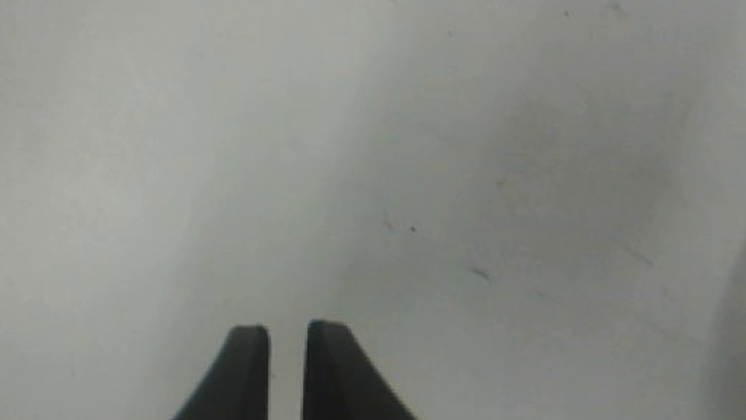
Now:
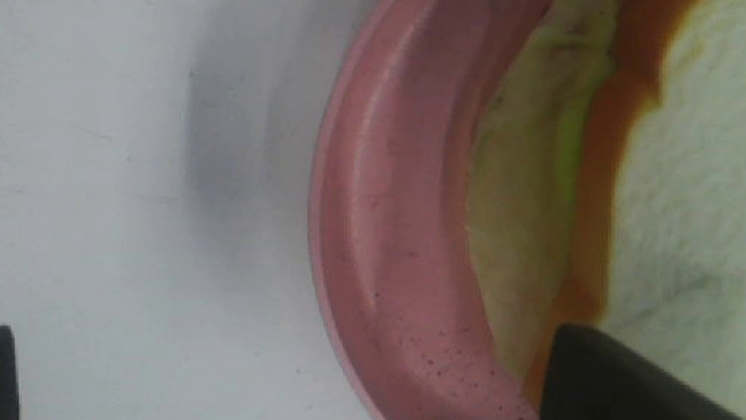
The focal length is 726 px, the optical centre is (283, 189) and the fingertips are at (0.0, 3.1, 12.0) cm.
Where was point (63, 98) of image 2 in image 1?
[615, 212]
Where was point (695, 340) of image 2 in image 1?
out of view
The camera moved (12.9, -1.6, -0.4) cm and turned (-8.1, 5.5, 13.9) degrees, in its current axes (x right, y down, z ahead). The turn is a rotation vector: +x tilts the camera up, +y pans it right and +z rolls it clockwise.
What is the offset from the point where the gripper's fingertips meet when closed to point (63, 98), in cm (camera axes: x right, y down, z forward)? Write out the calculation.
Same point in image 1: (615, 212)
Lens distortion: small
Corrected for the turn = (615, 212) rotated by (8.1, -5.5, -13.9) degrees = (522, 41)
Parallax in x = 522 - 63 = 459 px
Pixels from centre = 522 - 283 = 239 px
Depth = (focal length * move right - pixels from centre * move ahead) / parallax = (726 * 12.9 - 239 * (-0.4)) / 459 = (9365.4 - (-95.6)) / 459 = 9461 / 459 = 20.6 cm
Right of the camera = (x - centre x) * depth / focal length = (63 - 283) * 20.6 / 726 = -6.2 cm
Down from the camera = (y - centre y) * depth / focal length = (98 - 189) * 20.6 / 726 = -2.6 cm
From the fingertips = (right, down, depth) - fingertips = (-6.2, -2.6, 20.6) - (0.0, 3.1, 12.0) = (-6.2, -5.7, 8.6) cm
Would closing now pinch that exact spot? no
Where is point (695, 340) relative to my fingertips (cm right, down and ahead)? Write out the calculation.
Same point in image 1: out of view, so can't triangulate
Estimated depth ~ 19.0 cm
Right of the camera = (x - centre x) * depth / focal length = (695 - 283) * 19.0 / 726 = 10.8 cm
Down from the camera = (y - centre y) * depth / focal length = (340 - 189) * 19.0 / 726 = 4.0 cm
From the fingertips = (right, down, depth) - fingertips = (10.8, 4.0, 19.0) - (0.0, 3.1, 12.0) = (10.8, 0.9, 7.0) cm
Would closing now pinch that exact spot? no
